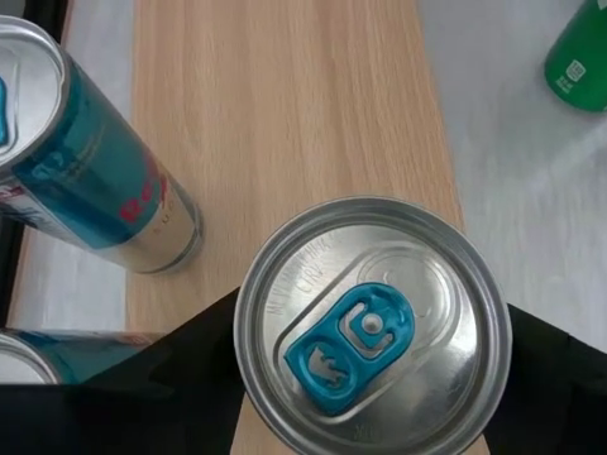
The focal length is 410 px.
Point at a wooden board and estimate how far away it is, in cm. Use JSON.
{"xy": [287, 115], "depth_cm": 25.9}
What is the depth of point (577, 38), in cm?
25.7
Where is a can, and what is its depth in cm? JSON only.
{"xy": [372, 329], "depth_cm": 7.7}
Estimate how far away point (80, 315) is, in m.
0.272
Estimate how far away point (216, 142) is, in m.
0.256
